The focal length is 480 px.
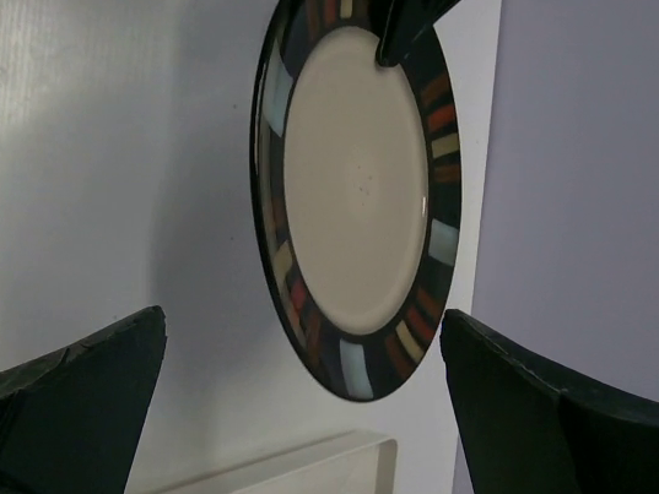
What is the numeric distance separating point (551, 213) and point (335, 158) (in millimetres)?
469

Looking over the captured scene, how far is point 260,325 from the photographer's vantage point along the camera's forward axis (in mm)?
417

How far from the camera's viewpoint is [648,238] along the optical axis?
546 millimetres

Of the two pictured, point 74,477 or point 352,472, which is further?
point 352,472

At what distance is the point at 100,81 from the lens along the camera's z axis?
0.309 meters

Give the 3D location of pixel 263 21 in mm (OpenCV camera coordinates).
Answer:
(-54, -183, 394)

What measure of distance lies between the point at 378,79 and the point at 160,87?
0.540ft

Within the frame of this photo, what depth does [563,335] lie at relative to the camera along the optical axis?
60.2cm

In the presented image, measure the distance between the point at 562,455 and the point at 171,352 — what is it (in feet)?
1.081

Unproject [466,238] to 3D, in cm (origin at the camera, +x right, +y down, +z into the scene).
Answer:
(18.5, -1.1, 65.4)

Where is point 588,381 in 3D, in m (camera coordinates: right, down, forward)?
(0.048, 0.025, 0.090)

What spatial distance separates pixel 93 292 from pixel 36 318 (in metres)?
0.037

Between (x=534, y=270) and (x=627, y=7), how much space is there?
1.065 feet

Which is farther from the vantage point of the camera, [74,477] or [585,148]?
[585,148]

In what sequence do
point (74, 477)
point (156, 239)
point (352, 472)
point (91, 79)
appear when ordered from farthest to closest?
1. point (352, 472)
2. point (156, 239)
3. point (91, 79)
4. point (74, 477)

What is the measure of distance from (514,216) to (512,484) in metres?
0.603

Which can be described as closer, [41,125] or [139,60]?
[41,125]

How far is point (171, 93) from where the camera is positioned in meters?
0.343

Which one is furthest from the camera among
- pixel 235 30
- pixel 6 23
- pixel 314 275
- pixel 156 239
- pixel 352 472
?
pixel 352 472

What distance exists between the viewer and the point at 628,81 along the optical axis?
566 millimetres

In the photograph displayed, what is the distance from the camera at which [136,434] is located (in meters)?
0.126

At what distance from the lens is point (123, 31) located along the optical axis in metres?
0.316

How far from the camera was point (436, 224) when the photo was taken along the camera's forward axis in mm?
311
